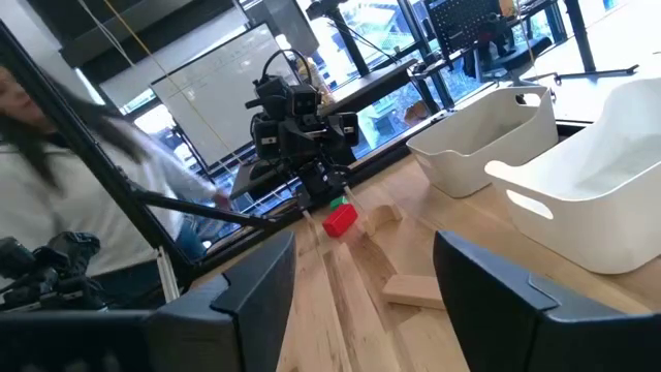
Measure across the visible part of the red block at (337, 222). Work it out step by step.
Actual span ≈ 6.7 cm
Endpoints: (327, 233), (353, 207)
Apparent span = √((353 − 327)² + (233 − 207)²) = 37 px
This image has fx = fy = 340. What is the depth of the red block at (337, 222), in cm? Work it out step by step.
Depth = focal length × actual span / apparent span = 340 × 6.7 / 37 = 61.6 cm
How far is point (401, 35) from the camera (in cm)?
354.2
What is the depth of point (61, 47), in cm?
293.3
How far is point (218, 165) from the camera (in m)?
3.065
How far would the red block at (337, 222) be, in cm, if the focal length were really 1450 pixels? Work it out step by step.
Depth = focal length × actual span / apparent span = 1450 × 6.7 / 37 = 262.6 cm
